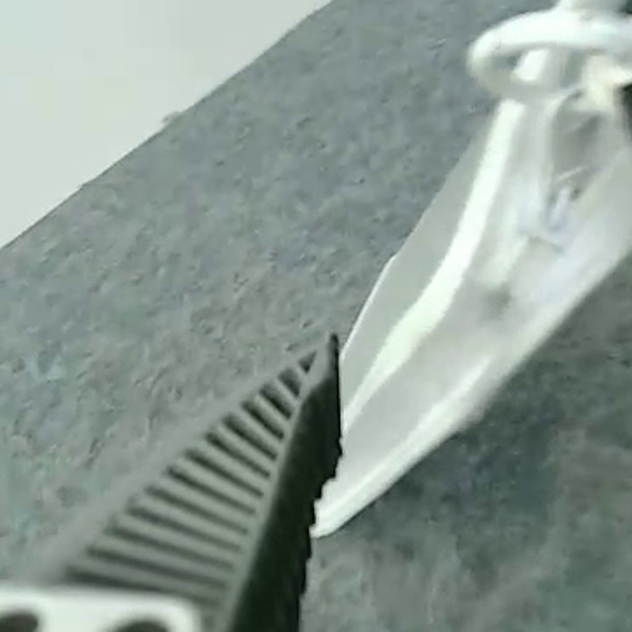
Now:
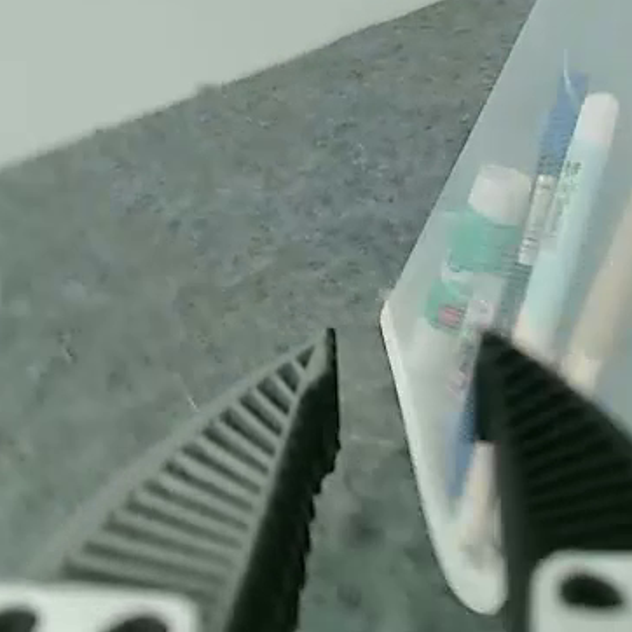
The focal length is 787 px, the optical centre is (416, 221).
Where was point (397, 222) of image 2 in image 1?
[372, 201]
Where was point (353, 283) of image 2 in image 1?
[345, 268]
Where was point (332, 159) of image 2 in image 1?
[302, 156]
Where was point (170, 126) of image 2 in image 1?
[148, 164]
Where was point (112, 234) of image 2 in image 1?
[120, 280]
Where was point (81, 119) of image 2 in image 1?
[66, 179]
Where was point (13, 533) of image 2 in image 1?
hidden
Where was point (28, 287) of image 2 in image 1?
[58, 348]
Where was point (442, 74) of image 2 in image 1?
[387, 44]
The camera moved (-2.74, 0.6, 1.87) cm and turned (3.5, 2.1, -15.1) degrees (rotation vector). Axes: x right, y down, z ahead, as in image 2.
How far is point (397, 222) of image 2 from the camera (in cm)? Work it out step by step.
In image 1: (372, 201)
Lens distortion: small
With the camera's turn undone = (372, 201) rotated by (-3.5, -2.1, 15.1) degrees = (344, 234)
Shift in x = 344 - 397 = -53 px
Pixels from centre = 344 - 416 = -72 px
Depth = (focal length * move right - pixels from centre * move ahead) / shift = (787 * (-2.74) - (-72) * 1.87) / (-53) = (-2156.38 - (-134.64)) / (-53) = -2021.74 / (-53) = 38.1 cm
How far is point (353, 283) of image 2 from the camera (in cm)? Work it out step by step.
In image 1: (345, 268)
Lens distortion: small
With the camera's turn undone = (345, 268) rotated by (-3.5, -2.1, 15.1) degrees = (299, 292)
Shift in x = 299 - 353 = -54 px
Pixels from centre = 299 - 416 = -117 px
Depth = (focal length * move right - pixels from centre * move ahead) / shift = (787 * (-2.74) - (-117) * 1.87) / (-54) = (-2156.38 - (-218.79)) / (-54) = -1937.59 / (-54) = 35.9 cm
